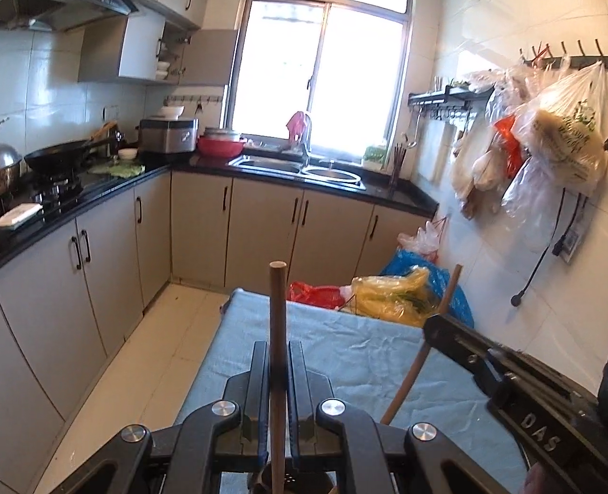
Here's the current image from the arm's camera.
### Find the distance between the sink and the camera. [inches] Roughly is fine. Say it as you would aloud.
Sixty-four inches.

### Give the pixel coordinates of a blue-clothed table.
(352, 355)

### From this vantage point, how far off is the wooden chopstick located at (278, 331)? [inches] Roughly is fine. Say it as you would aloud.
Four inches.

